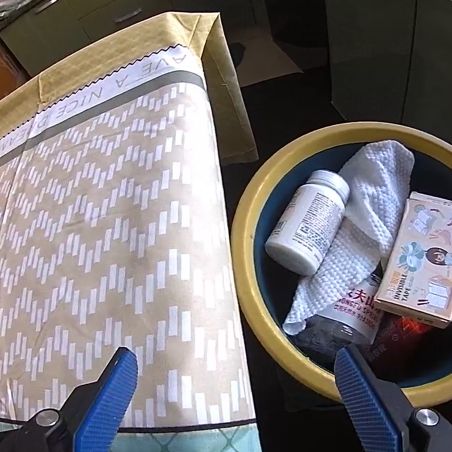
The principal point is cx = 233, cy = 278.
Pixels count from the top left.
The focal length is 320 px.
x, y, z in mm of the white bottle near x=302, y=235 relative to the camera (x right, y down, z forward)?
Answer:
(52, -27, 233)
